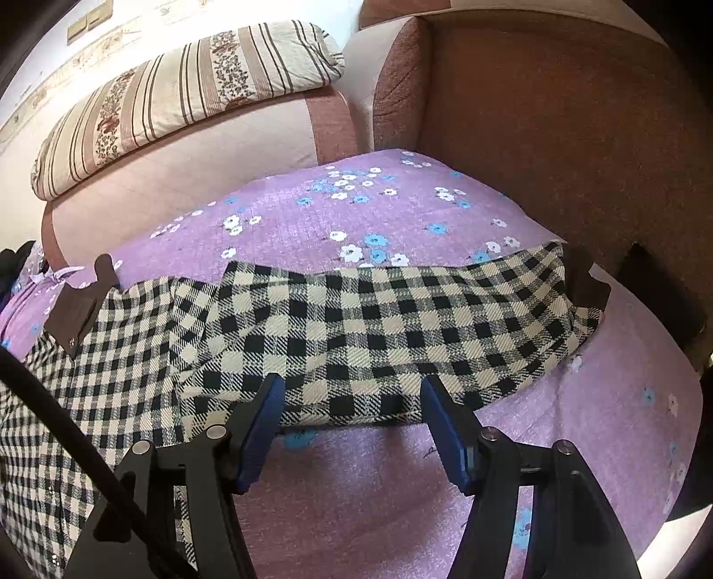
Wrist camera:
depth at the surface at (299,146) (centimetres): 49
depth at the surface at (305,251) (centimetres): 30
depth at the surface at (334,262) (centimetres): 28
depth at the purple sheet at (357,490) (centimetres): 13
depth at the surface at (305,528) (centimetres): 12
